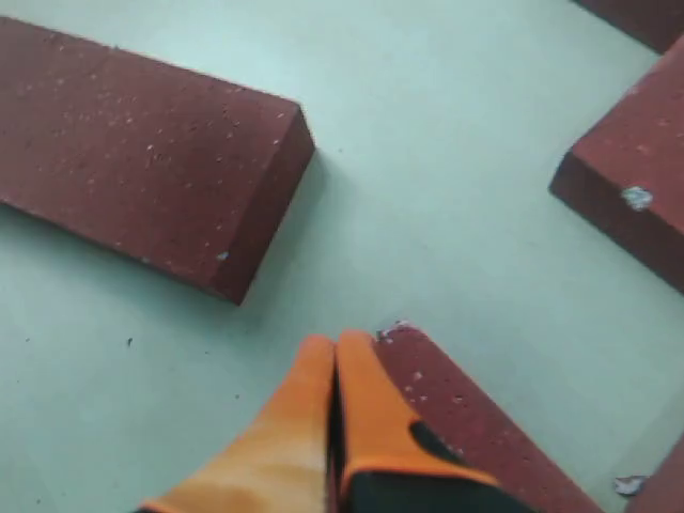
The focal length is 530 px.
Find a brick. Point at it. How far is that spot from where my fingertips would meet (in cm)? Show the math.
Where the fingertips would meet: at (337, 374), depth ≈ 12.0 cm
Brick: at (172, 166), depth ≈ 29.8 cm
Forward = object depth - fingertip depth = 29.8 - 12.0 = 17.8 cm
Right of the fingertips ≈ -9.4 cm
Down from the fingertips ≈ -7.0 cm
Total distance = sqrt(forward^2 + right^2 + down^2) = sqrt(17.8^2 + (-9.4)^2 + (-7.0)^2) = 21.3 cm
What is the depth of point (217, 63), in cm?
38.0
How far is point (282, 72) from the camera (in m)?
0.369
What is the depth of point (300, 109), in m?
0.304
